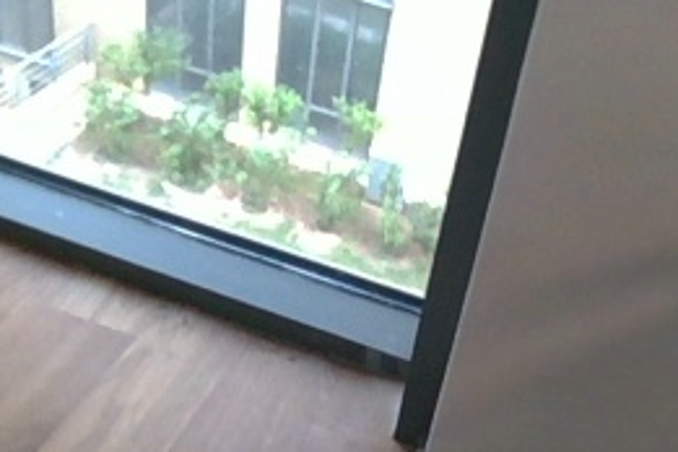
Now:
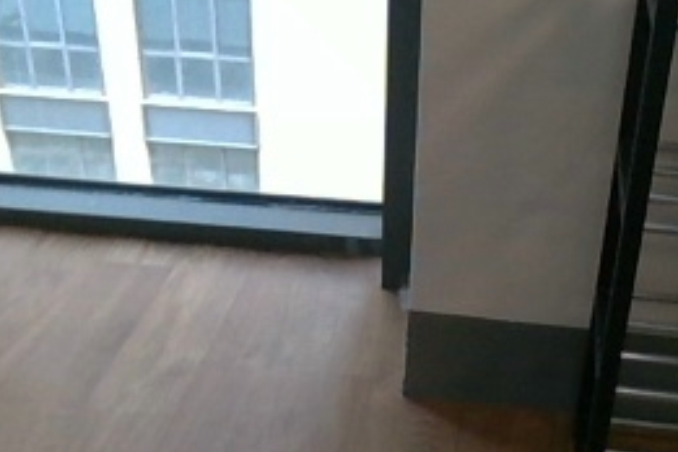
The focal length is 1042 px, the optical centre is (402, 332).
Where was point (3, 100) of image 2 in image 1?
out of view
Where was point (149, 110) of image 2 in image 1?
out of view
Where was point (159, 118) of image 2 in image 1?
out of view
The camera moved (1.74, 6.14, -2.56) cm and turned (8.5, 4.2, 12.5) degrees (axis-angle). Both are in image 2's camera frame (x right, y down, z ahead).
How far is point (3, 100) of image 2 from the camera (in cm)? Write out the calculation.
Match in image 1: out of view, so can't triangulate
Estimated depth: about 160.2 cm
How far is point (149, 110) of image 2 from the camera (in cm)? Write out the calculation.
Match in image 1: out of view, so can't triangulate
Estimated depth: about 157.2 cm
